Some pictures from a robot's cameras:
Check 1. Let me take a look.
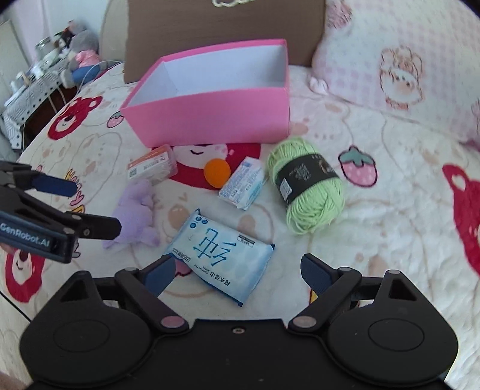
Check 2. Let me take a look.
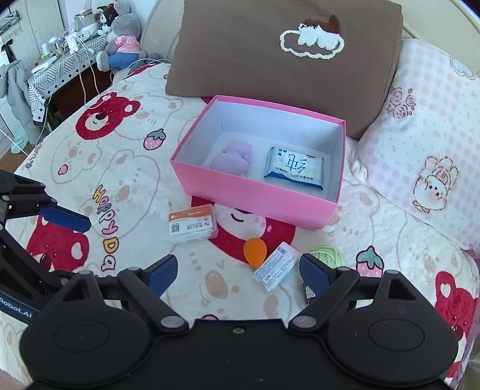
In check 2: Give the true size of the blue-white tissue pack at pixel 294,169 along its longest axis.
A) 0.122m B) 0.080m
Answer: A
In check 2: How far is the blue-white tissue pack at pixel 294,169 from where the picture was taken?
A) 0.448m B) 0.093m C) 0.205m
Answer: A
